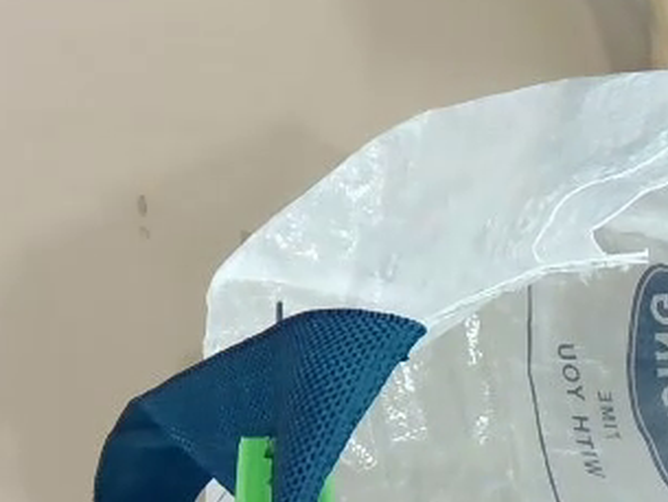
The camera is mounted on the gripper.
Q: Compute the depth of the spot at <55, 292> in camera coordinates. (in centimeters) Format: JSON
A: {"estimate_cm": 38.2}
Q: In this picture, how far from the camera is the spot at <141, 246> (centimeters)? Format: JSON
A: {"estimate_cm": 39.7}
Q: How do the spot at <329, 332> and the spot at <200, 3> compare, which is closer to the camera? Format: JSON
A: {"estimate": "spot at <329, 332>"}
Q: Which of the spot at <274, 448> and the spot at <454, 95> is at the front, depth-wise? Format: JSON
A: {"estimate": "spot at <274, 448>"}
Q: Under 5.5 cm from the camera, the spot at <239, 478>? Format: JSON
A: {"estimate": false}
